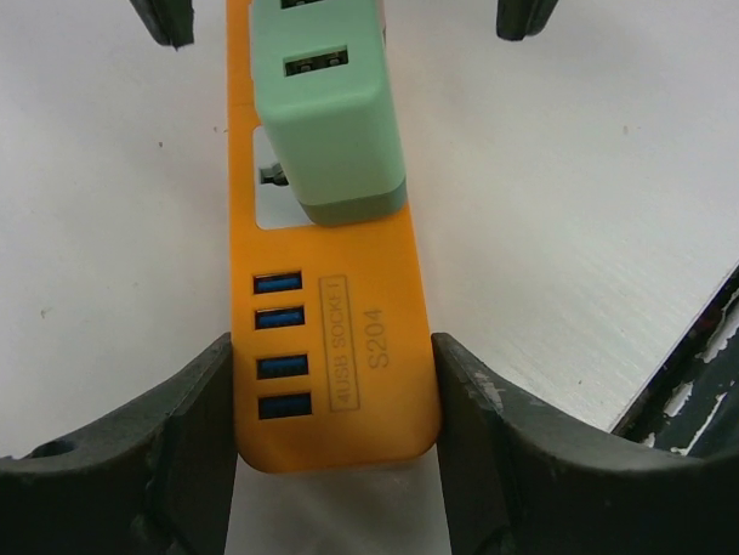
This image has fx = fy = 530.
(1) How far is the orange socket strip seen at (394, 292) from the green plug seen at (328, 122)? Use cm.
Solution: 4.6
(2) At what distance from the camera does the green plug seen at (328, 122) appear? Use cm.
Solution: 9.7
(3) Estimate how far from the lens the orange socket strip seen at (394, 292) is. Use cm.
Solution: 12.7
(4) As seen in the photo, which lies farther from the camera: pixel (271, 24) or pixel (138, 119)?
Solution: pixel (138, 119)
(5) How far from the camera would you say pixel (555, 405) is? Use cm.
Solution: 14.9
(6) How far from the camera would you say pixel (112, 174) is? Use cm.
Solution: 18.2
